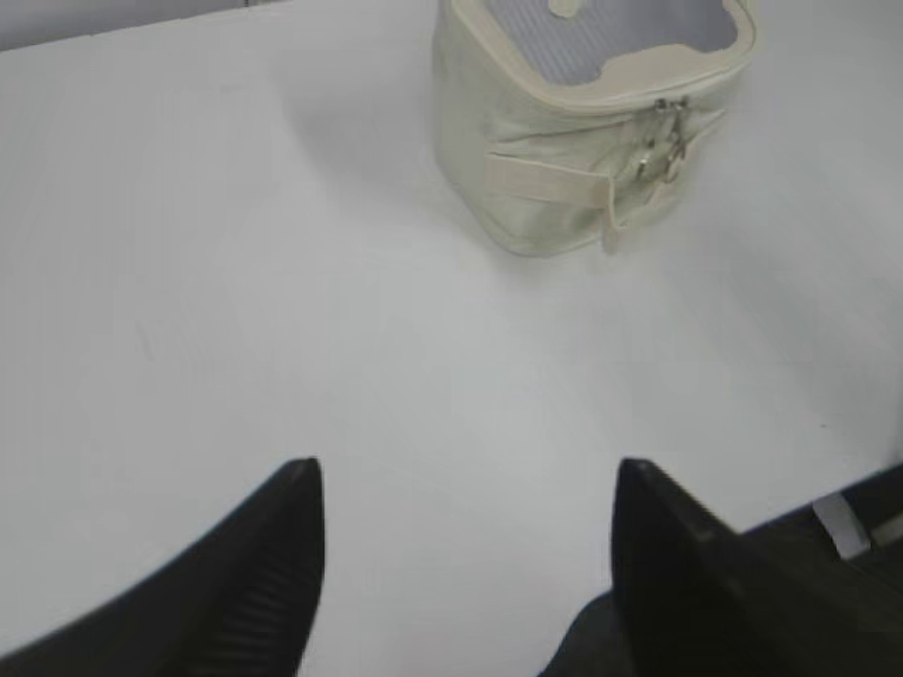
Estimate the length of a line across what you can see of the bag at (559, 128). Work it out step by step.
Actual size ≈ 18.9 cm
Endpoints: (433, 128), (713, 128)
Apparent size = 713 - 433 = 280 px
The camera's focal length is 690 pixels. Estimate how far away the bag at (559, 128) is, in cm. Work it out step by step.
Distance from the camera = focal length * actual size / apparent size = 690 * 18.9 / 280 = 46.6 cm
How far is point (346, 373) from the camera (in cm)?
44.3
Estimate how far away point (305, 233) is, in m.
0.499
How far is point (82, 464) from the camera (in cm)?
40.7
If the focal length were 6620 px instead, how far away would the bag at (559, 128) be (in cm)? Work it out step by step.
Distance from the camera = focal length * actual size / apparent size = 6620 * 18.9 / 280 = 446.8 cm
